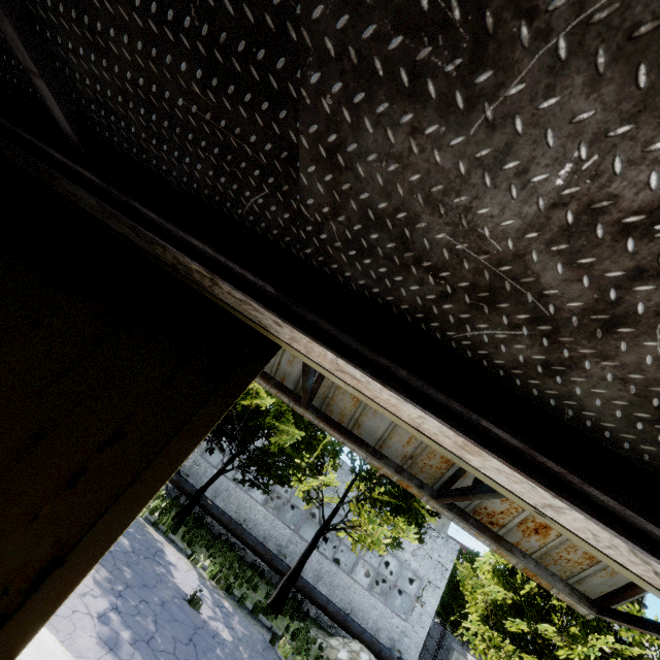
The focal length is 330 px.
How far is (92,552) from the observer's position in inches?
57.3

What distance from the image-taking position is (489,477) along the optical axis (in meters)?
1.68

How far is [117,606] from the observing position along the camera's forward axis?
7.23m

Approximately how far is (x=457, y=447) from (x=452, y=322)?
794 mm

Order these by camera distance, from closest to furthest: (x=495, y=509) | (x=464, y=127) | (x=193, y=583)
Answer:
(x=464, y=127)
(x=495, y=509)
(x=193, y=583)

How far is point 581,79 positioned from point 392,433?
285 centimetres

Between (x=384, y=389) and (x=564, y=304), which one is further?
(x=384, y=389)

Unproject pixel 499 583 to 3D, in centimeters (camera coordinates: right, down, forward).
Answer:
(578, 862, 1124)

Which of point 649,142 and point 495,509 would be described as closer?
point 649,142

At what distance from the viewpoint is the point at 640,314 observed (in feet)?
2.59

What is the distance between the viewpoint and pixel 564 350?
3.25 ft

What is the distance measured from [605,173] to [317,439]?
1701 centimetres

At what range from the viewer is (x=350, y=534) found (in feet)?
50.5

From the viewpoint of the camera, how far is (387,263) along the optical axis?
1157 millimetres

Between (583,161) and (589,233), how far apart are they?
16 cm

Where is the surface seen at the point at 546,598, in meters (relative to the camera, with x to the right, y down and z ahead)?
(6.13, 7.63, 9.37)

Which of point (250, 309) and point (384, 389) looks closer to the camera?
point (384, 389)

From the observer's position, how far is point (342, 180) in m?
1.01

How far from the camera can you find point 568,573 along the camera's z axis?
9.07 feet

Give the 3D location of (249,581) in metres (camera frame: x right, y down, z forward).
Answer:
(-3.80, 11.78, 15.48)

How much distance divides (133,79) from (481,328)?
1550mm

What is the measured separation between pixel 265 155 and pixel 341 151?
0.32 metres

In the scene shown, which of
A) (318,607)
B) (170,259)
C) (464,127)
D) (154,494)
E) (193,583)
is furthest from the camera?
(318,607)
